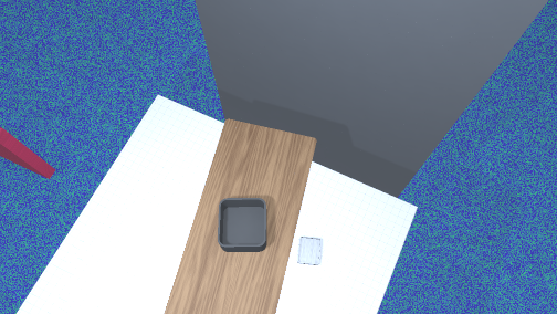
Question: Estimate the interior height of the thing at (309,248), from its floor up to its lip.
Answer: about 8 mm

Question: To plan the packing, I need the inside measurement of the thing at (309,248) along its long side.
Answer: about 63 mm

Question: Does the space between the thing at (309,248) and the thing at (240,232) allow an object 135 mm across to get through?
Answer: no

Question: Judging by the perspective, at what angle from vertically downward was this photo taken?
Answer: about 23°

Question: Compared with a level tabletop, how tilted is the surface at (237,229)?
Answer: about 0°

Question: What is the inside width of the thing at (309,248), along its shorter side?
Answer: about 51 mm

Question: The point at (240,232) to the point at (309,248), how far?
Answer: about 180 mm

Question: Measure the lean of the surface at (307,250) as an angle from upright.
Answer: about 90°

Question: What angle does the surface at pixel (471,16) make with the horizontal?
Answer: about 90°

